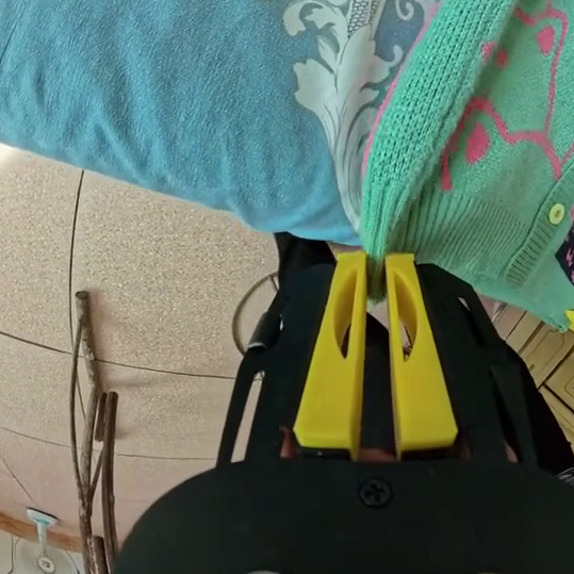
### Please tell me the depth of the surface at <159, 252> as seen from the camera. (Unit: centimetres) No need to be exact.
~81 centimetres.

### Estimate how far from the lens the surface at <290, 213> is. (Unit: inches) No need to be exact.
~8 inches.

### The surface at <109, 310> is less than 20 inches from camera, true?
Nope.

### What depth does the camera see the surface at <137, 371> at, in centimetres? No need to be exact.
~104 centimetres.

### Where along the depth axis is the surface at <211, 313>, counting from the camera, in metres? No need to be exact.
~0.99 metres.

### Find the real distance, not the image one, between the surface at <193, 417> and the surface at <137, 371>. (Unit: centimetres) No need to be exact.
~40 centimetres.

